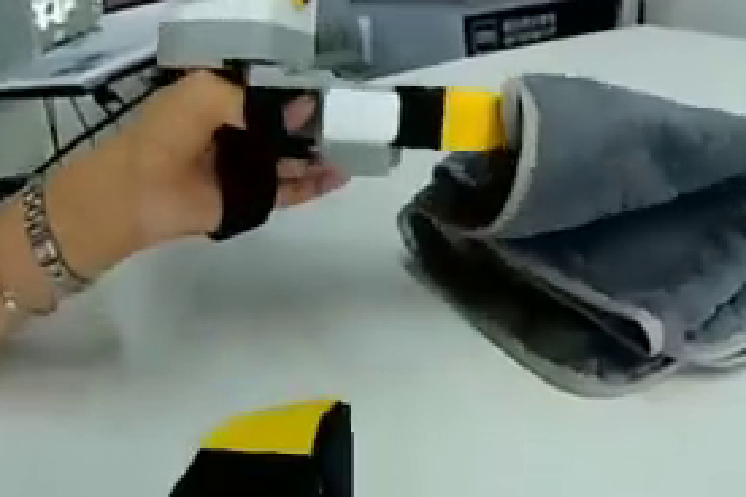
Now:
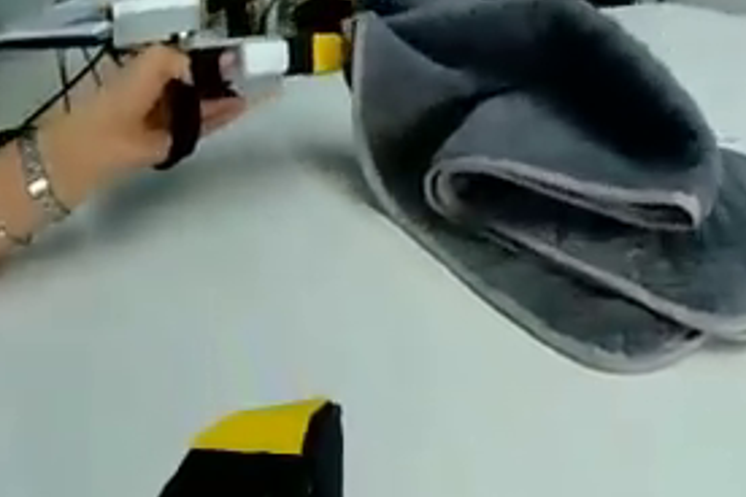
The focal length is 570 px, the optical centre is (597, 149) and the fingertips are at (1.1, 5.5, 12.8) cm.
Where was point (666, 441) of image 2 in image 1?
[652, 467]
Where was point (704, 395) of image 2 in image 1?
[693, 422]
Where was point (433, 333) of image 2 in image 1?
[429, 364]
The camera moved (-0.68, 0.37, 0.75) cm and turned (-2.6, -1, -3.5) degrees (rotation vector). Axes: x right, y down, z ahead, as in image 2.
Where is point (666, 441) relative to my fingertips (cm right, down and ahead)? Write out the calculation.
Same point in image 1: (652, 467)
Lens distortion: too large to triangulate
Depth ≈ 18.8 cm
Right of the camera ≈ 2.5 cm
Down from the camera ≈ 10.7 cm
Offset = (right, down, depth) - fingertips = (2.5, 10.7, 18.8) - (1.1, 5.5, 12.8) = (1.4, 5.2, 6.0) cm
Between the fingers? no
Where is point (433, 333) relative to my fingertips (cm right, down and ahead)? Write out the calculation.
Same point in image 1: (429, 364)
Lens distortion: too large to triangulate
Depth ≈ 23.7 cm
Right of the camera ≈ -7.3 cm
Down from the camera ≈ 8.2 cm
Offset = (right, down, depth) - fingertips = (-7.3, 8.2, 23.7) - (1.1, 5.5, 12.8) = (-8.4, 2.7, 10.9) cm
Between the fingers? no
